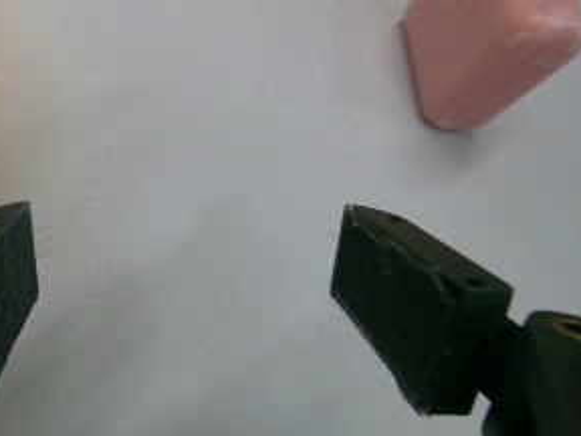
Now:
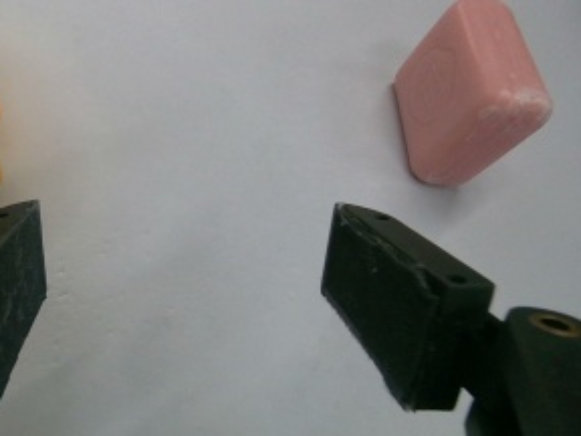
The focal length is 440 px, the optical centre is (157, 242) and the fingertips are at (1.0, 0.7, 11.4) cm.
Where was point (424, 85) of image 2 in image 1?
[439, 18]
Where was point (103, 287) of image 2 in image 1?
[86, 249]
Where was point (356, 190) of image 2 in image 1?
[362, 138]
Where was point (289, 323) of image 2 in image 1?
[293, 283]
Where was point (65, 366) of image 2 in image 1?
[44, 336]
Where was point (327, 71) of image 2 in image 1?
[331, 8]
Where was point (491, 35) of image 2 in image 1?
out of view
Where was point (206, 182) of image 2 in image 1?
[198, 131]
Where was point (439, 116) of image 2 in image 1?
[456, 51]
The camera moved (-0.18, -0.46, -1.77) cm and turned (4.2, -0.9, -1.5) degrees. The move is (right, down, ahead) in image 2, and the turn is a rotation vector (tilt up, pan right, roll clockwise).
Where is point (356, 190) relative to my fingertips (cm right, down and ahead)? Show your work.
Same point in image 1: (362, 138)
Lens distortion: small
Corrected for the turn = (362, 138) rotated by (-4.2, 0.9, 1.5) degrees = (370, 176)
Shift in x = 370 - 356 = 14 px
Pixels from centre = 370 - 157 = 213 px
Depth = (focal length * move right - pixels from centre * move ahead) / shift = (440 * (-0.18) - 213 * (-1.77)) / 14 = (-79.2 - (-377.01)) / 14 = 297.81 / 14 = 21.3 cm
Right of the camera = (x - centre x) * depth / focal length = (356 - 157) * 21.3 / 440 = 9.6 cm
Down from the camera = (y - centre y) * depth / focal length = (190 - 242) * 21.3 / 440 = -2.5 cm
From the fingertips = (right, down, depth) - fingertips = (9.6, -2.5, 21.3) - (1.0, 0.7, 11.4) = (8.6, -3.2, 9.9) cm
Would the fingertips close on that exact spot? no
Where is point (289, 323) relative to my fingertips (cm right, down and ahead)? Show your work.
Same point in image 1: (293, 283)
Lens distortion: small
Corrected for the turn = (293, 283) rotated by (-4.2, 0.9, 1.5) degrees = (300, 320)
Shift in x = 300 - 289 = 11 px
Pixels from centre = 300 - 157 = 143 px
Depth = (focal length * move right - pixels from centre * move ahead) / shift = (440 * (-0.18) - 143 * (-1.77)) / 11 = (-79.2 - (-253.11)) / 11 = 173.91 / 11 = 15.8 cm
Right of the camera = (x - centre x) * depth / focal length = (289 - 157) * 15.8 / 440 = 4.7 cm
Down from the camera = (y - centre y) * depth / focal length = (323 - 242) * 15.8 / 440 = 2.9 cm
From the fingertips = (right, down, depth) - fingertips = (4.7, 2.9, 15.8) - (1.0, 0.7, 11.4) = (3.7, 2.2, 4.4) cm
Would the fingertips close on that exact spot? no
